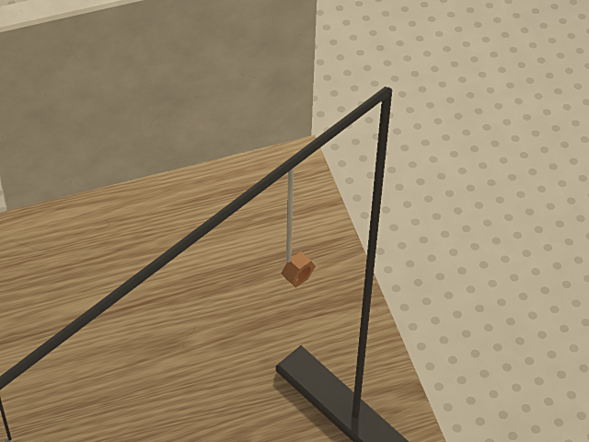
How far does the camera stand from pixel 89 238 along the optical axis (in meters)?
1.425

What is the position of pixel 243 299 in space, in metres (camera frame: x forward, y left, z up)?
(1.390, 0.045, -0.069)

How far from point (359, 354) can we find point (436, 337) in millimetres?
1146

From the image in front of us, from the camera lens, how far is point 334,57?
2681 mm

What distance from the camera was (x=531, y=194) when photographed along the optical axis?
2519 mm

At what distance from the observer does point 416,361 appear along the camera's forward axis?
7.670 feet

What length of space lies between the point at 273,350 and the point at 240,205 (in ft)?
1.490

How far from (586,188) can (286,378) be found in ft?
4.247

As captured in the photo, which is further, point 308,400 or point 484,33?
point 484,33

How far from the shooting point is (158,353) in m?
1.357

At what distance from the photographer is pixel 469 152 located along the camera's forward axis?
2.567 m

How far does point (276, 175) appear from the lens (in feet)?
3.066

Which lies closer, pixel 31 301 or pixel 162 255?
pixel 162 255

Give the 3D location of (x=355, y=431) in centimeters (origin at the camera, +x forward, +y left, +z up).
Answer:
(130.3, -5.0, -17.2)

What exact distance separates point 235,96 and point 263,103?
50mm

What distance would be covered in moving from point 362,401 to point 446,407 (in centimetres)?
99.5

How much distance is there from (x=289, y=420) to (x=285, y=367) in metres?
0.045

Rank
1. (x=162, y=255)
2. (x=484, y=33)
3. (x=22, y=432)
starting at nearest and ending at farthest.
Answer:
1. (x=162, y=255)
2. (x=22, y=432)
3. (x=484, y=33)

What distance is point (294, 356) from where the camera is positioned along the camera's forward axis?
134.3 centimetres

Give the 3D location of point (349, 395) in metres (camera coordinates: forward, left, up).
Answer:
(1.323, -0.046, -0.145)

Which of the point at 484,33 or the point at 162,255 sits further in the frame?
the point at 484,33

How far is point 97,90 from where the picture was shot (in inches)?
79.48

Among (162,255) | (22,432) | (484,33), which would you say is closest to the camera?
(162,255)
